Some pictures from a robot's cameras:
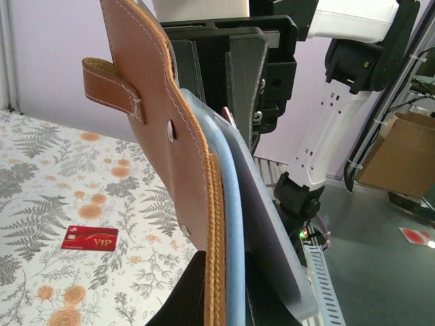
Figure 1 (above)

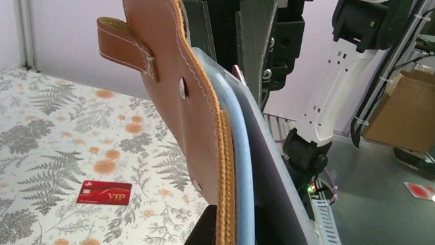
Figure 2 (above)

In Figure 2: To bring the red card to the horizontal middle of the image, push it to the right.
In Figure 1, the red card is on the left.
